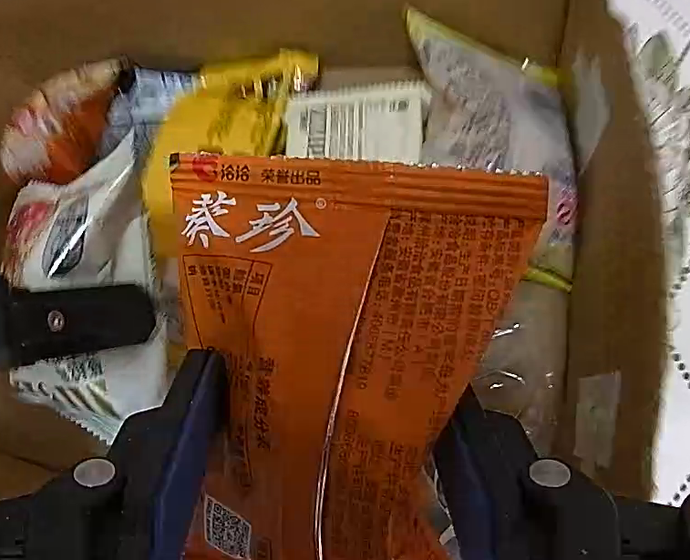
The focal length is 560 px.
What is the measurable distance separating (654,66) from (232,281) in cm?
25.7

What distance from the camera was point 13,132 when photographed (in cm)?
26.8

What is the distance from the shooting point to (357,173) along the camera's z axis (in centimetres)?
8.8

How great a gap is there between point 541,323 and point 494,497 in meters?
0.162

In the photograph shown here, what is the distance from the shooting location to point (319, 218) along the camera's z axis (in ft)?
0.303

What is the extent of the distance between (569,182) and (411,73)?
110 millimetres

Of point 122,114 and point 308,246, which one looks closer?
point 308,246

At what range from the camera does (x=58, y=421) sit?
0.880 feet

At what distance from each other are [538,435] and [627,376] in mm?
80

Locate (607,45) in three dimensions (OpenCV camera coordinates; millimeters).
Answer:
(90, -77, 164)

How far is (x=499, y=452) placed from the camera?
8.8 centimetres

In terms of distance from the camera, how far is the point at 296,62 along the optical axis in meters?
0.266

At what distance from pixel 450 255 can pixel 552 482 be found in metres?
0.039

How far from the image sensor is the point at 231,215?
0.318 feet

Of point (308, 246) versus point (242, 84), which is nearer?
point (308, 246)

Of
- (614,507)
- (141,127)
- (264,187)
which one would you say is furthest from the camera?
(141,127)

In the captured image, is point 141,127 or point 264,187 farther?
point 141,127

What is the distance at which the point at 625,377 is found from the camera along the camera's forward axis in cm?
14.9

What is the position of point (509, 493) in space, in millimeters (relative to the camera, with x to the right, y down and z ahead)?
(25, 33, 79)

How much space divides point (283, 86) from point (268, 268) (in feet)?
0.618

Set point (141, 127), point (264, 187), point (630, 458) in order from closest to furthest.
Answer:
point (264, 187)
point (630, 458)
point (141, 127)

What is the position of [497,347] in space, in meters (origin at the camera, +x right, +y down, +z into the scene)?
(0.064, 0.029, 0.231)

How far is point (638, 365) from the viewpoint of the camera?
14.0cm
